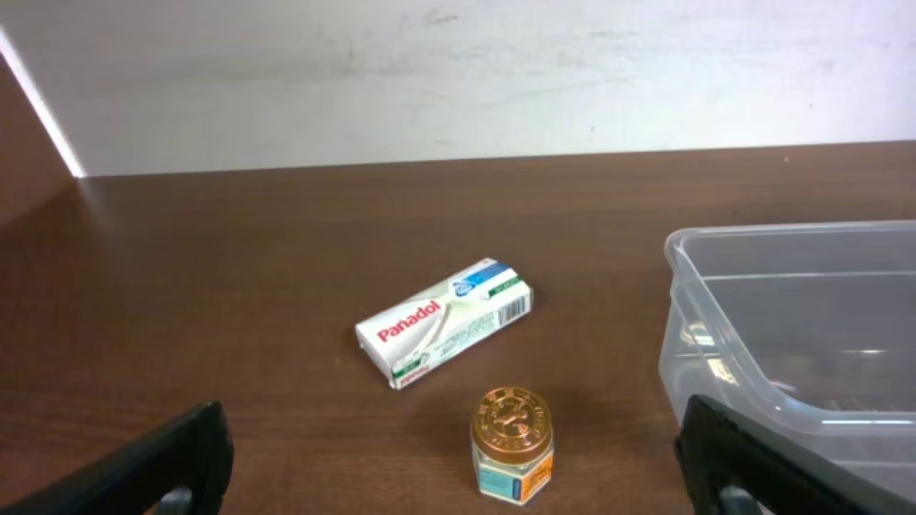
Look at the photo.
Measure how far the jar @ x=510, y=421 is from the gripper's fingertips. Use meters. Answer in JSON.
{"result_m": 0.14}
